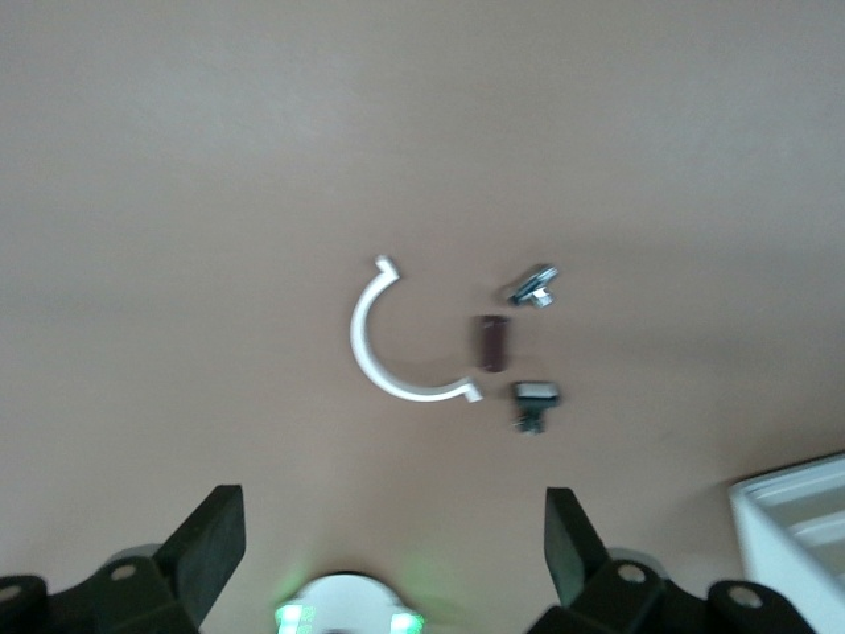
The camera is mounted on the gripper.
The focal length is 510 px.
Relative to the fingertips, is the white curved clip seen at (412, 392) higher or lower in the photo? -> Higher
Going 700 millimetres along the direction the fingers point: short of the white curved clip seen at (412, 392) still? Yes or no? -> no
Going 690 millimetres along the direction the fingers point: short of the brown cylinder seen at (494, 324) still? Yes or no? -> no
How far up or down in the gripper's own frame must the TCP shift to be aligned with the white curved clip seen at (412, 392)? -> Down: 58 millimetres
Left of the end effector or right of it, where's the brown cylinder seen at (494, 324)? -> Right!
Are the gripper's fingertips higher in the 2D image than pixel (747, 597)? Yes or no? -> Yes
